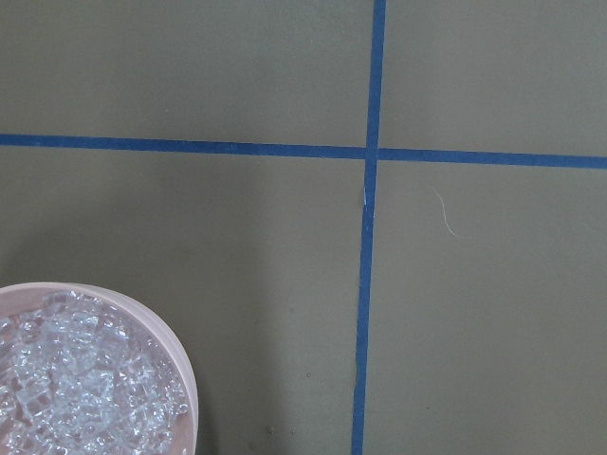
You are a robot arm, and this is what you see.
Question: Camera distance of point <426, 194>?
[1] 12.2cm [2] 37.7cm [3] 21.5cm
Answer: 2

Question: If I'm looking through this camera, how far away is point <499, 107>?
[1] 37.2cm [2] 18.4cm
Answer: 1

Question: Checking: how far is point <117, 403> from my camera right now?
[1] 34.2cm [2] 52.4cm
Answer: 1

